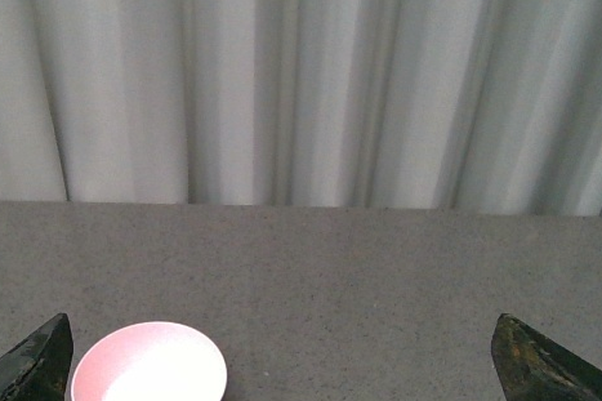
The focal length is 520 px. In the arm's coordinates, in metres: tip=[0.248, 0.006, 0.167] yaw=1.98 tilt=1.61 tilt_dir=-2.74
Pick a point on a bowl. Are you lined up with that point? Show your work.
Bowl: at (150, 391)
Where the gripper would land, going straight down: below the image
Error right in the image ≈ -0.085 m
Error up in the image ≈ 0.245 m
Image right, in the arm's axes = (cos(yaw), sin(yaw)) = (cos(1.98), sin(1.98)) = (-0.398, 0.917)
Image up, in the arm's axes = (-sin(yaw), cos(yaw)) = (-0.917, -0.398)
Move = error right * image right + error up * image up = -0.085 * (-0.398, 0.917) + 0.245 * (-0.917, -0.398) = (-0.191, -0.175) m
New position = tip + move = (0.248, 0.006) + (-0.191, -0.175) = (0.057, -0.169) m
Length of the move = sqrt((-0.191)^2 + (-0.175)^2) = 0.259 m
Lined up (within 0.02 m)? 0.259 >= 0.02, so no
